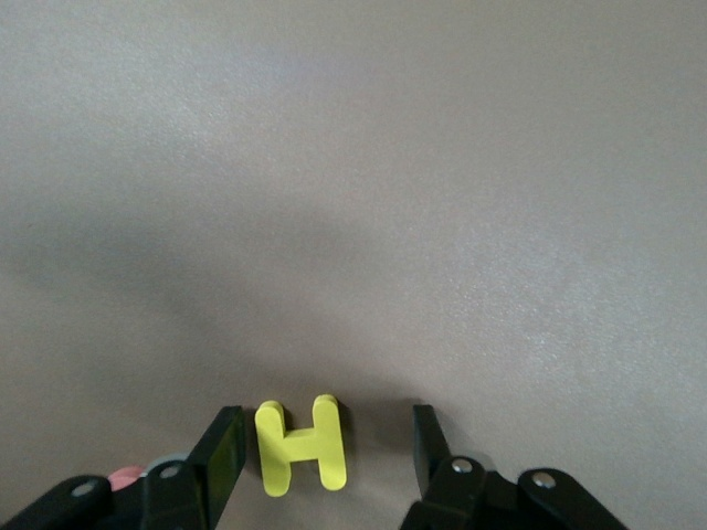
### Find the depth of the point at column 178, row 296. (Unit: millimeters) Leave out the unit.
157

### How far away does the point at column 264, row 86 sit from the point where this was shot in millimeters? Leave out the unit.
156

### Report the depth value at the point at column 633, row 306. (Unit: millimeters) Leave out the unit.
152

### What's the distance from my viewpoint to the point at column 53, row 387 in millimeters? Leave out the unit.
159

